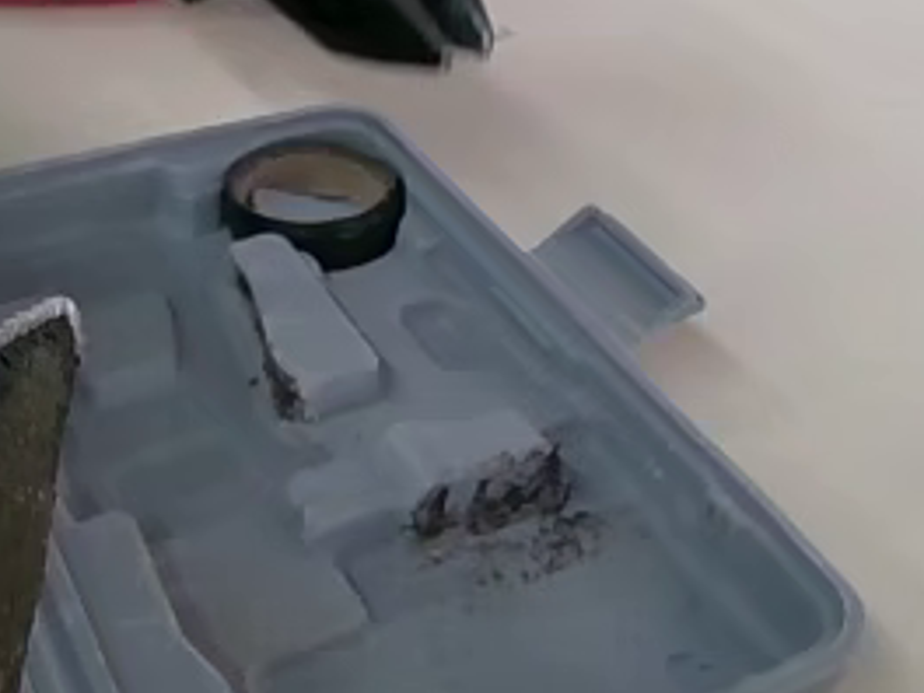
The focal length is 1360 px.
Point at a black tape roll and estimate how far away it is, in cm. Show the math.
Pixel: (327, 197)
Endpoints: (230, 169), (398, 229)
Apparent size = √((398 - 230)² + (229 - 169)²) = 178 px
True size ≈ 4.2 cm
Distance = focal length × true size / apparent size = 1360 × 4.2 / 178 = 32.1 cm
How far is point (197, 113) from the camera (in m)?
0.392
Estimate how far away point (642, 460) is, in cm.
27.0
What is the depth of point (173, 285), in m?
0.318
